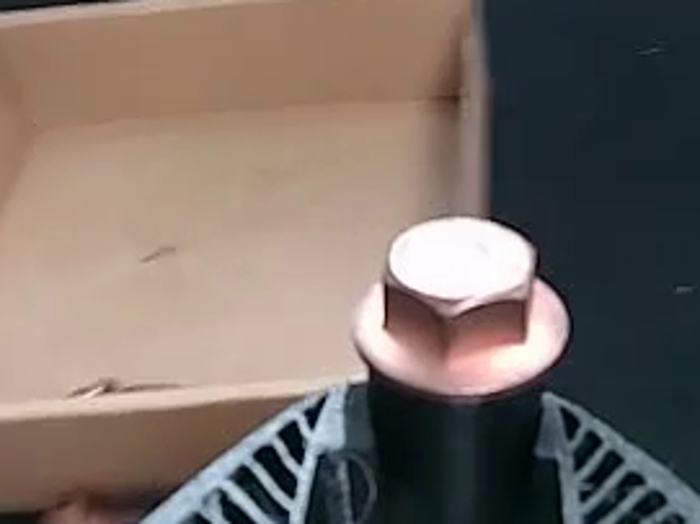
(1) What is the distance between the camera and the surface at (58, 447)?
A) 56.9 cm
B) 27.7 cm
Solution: B)
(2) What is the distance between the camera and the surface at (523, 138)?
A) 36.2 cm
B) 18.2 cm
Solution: A)
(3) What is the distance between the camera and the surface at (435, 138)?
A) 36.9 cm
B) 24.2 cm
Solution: A)
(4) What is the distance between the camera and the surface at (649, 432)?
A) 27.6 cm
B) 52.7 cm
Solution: A)
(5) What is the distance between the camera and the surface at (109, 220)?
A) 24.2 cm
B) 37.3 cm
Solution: B)
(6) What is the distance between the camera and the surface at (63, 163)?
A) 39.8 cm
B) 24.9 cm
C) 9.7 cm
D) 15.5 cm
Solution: A)
